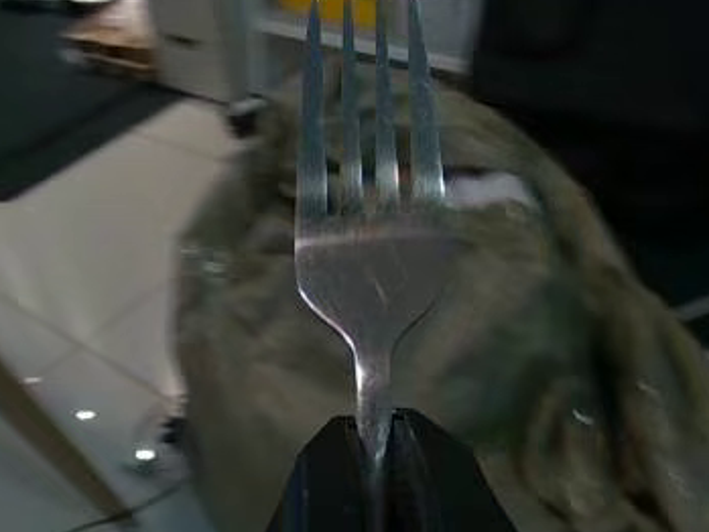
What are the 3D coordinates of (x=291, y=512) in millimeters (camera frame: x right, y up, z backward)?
(-6, -25, -81)

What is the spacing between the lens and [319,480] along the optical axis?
8.6cm

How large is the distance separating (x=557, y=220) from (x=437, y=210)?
0.62m

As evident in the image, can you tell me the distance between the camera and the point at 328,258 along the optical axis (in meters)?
0.13

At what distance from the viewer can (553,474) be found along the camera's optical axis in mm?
641

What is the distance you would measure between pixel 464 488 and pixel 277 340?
651 millimetres

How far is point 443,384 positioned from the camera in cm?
63.8

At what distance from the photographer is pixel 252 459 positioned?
707 millimetres

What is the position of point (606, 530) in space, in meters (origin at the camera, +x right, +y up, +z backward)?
(0.180, -0.190, -0.599)

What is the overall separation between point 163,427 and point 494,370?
70.0 centimetres

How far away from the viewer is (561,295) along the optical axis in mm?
656

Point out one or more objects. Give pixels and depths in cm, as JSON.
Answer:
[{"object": "silver fork", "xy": [368, 242], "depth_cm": 12.9}]

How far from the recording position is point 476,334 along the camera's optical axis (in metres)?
0.64

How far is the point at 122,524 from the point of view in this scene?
3.446ft

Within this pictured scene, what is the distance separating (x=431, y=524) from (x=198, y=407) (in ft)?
2.34
